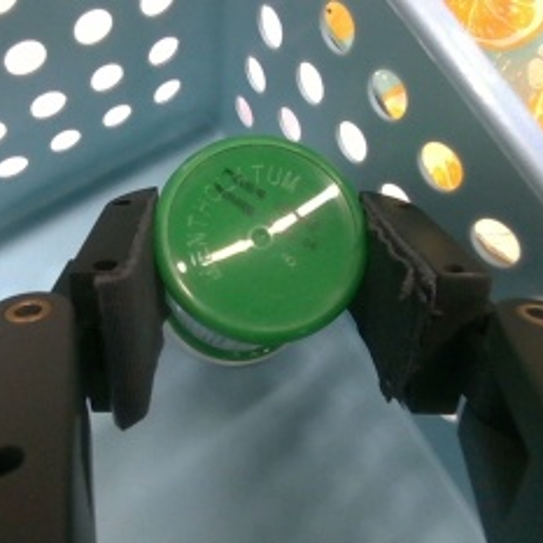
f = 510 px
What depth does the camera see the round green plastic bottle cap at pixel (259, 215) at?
I'd say 8.7 cm.
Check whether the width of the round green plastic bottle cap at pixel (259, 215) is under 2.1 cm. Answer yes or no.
no
